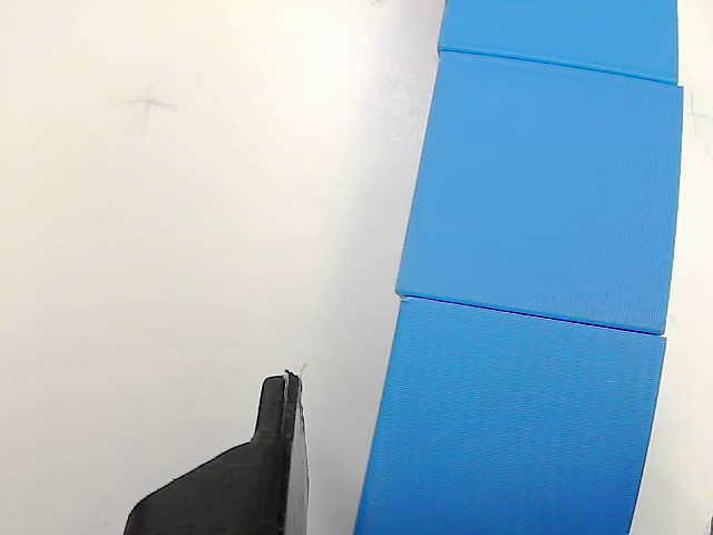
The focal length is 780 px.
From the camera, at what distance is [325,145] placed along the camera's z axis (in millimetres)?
207

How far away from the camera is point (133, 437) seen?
19.6cm

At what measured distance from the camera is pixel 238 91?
0.215 metres

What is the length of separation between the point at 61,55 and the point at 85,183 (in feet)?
0.168

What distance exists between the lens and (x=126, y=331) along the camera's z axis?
20.3 centimetres

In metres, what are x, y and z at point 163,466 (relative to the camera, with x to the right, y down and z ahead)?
(-0.057, 0.053, 0.193)

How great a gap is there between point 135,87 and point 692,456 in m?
0.193

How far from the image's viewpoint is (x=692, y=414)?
0.588ft

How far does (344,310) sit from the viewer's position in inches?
7.70

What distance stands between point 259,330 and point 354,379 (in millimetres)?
28

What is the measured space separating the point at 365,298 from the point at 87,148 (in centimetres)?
9.9

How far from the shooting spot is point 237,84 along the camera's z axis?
215mm

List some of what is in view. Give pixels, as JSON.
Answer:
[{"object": "block", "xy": [534, 334]}]

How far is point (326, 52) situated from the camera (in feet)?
0.701

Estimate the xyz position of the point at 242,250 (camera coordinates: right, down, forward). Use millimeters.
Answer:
(-36, -5, 203)
